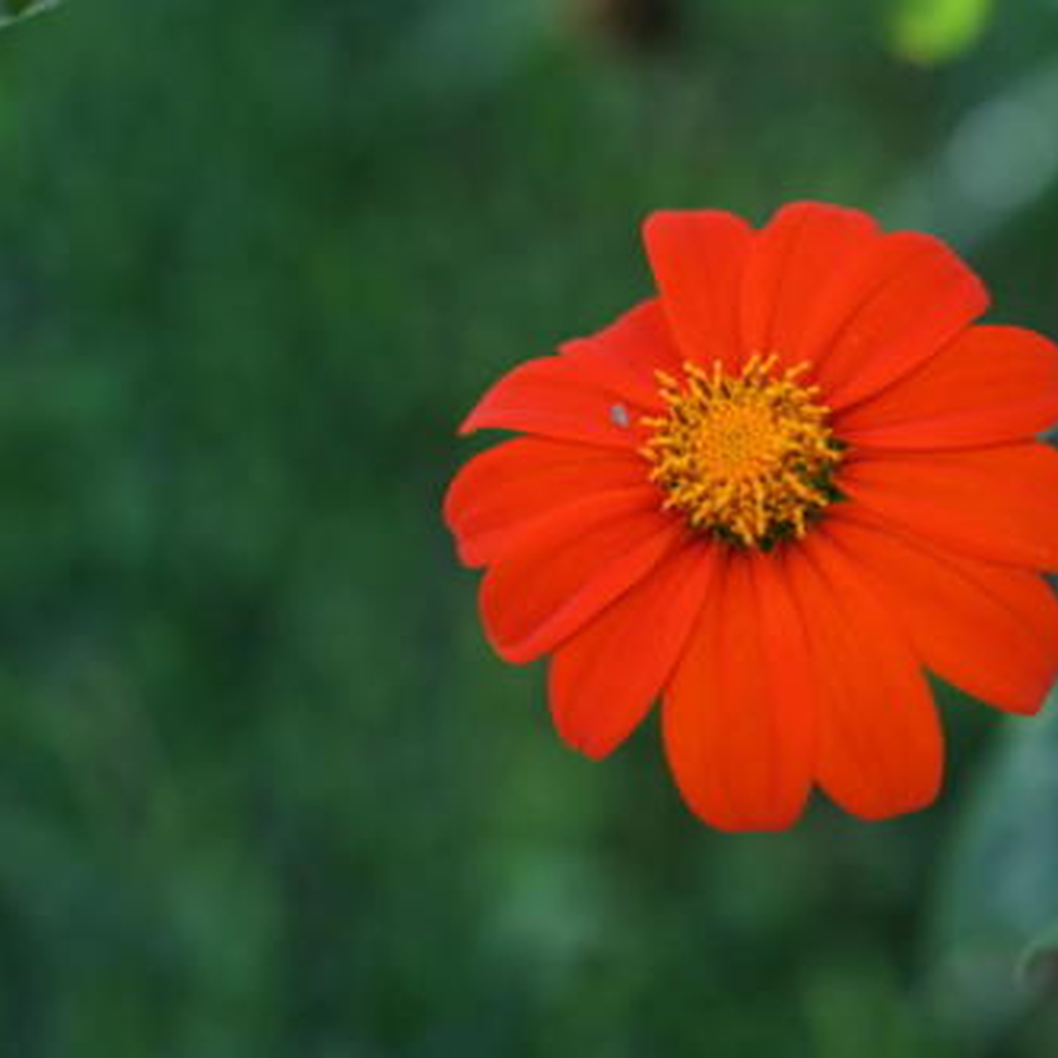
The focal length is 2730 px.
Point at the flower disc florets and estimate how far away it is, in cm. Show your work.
Location: (745, 452)
Opposite edges: (662, 392), (824, 506)
Size in the image = √((824 − 662)² + (506 − 392)²) = 198 px
True size ≈ 2.2 cm
Distance from the camera = focal length × true size ÷ size in the image = 2730 × 2.2 ÷ 198 = 30.3 cm
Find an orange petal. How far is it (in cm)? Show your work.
Location: (741, 703)
Opposite edges: (738, 827), (748, 554)
Size in the image = √((748 − 738)² + (827 − 554)²) = 273 px
True size ≈ 2.9 cm
Distance from the camera = focal length × true size ÷ size in the image = 2730 × 2.9 ÷ 273 = 29.0 cm
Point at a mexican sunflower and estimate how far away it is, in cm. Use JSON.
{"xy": [783, 516], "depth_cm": 30.7}
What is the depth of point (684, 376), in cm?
31.3
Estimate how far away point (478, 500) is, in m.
0.302
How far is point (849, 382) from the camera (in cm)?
30.5
